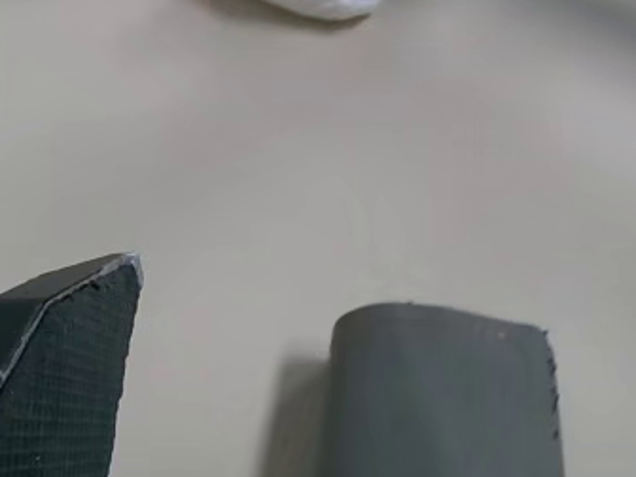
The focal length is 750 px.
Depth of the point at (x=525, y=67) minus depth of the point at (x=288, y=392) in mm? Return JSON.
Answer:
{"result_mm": 115}
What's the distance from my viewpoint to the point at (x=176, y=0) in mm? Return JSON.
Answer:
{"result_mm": 320}
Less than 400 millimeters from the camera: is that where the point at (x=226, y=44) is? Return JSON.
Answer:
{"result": true}
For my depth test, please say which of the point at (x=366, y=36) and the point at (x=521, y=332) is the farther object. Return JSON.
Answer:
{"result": "point at (x=366, y=36)"}
